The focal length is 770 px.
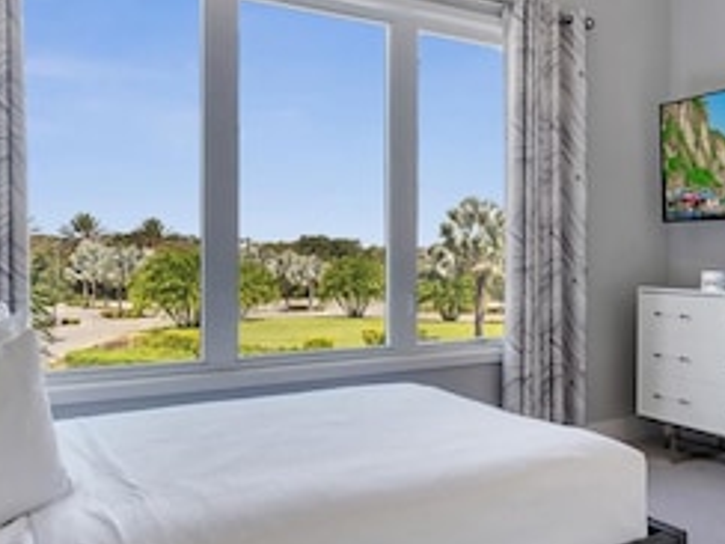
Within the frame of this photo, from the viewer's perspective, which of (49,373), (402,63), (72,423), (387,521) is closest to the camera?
(387,521)

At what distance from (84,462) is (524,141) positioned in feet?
8.33

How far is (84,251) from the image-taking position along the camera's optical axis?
336 centimetres

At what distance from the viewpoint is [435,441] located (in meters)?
2.11

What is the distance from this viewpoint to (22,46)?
3.03m

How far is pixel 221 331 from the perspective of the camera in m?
3.49

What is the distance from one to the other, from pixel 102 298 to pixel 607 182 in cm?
262

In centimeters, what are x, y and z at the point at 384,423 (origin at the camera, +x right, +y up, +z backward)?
(10, -45, -237)

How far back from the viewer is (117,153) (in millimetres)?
3393

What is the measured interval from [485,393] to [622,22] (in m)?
2.27

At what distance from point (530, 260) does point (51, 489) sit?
260 cm

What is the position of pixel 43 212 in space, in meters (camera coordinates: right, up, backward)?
(-1.16, 0.24, -3.29)

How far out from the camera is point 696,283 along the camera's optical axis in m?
4.19

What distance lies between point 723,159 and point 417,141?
1.62 m

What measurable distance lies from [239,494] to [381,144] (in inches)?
95.6

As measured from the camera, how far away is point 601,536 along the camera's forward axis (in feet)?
6.40

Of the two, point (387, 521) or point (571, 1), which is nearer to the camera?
point (387, 521)

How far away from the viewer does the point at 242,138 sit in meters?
3.55

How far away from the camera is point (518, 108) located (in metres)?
3.83

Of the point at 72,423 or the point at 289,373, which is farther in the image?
the point at 289,373

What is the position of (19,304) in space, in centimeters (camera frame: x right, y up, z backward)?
(-113, -11, -299)

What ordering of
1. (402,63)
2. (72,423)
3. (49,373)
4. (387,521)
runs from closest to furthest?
(387,521) < (72,423) < (49,373) < (402,63)
